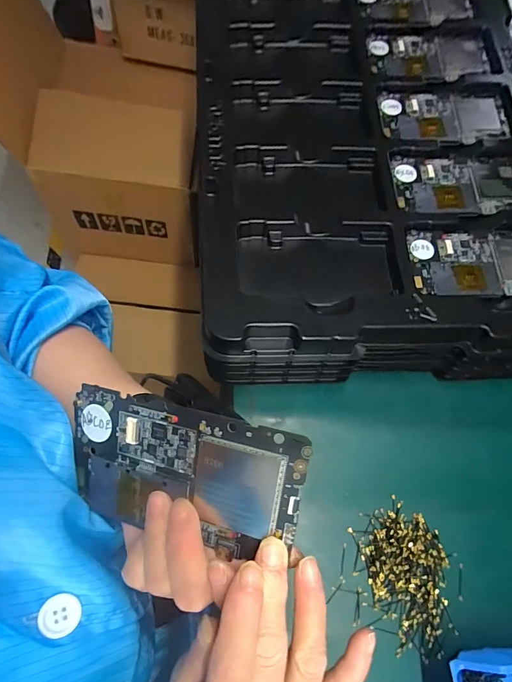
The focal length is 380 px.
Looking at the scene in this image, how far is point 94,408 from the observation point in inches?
7.48

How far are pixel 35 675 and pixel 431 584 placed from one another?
10.59 inches

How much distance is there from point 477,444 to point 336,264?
0.657ft

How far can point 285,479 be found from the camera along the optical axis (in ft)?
0.501

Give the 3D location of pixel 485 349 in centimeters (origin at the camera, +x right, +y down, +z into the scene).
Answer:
(18.9, 1.4, 31.5)

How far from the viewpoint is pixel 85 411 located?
0.191m

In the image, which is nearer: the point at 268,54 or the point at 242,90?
the point at 242,90

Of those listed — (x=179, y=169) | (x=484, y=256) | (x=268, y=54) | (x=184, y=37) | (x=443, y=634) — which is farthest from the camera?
(x=184, y=37)

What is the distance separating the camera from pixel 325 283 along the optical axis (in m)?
0.332

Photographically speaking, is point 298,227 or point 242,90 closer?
point 298,227

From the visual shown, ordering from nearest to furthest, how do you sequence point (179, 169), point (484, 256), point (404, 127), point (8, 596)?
1. point (8, 596)
2. point (484, 256)
3. point (404, 127)
4. point (179, 169)

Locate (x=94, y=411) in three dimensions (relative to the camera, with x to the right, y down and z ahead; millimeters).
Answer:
(-84, 40, 190)

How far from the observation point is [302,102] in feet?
1.451

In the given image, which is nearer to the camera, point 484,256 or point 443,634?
point 443,634

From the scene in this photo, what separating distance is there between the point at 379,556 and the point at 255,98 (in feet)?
1.455

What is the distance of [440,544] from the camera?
273 millimetres

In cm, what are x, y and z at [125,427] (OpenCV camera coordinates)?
(-6.5, 4.7, 18.3)

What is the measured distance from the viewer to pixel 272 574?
0.141 metres

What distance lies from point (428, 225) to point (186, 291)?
76.1cm

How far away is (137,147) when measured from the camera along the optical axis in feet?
2.782

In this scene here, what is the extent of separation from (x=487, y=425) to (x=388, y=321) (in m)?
0.142

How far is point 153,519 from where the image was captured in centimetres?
15.9

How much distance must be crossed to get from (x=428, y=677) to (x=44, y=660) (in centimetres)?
25.9
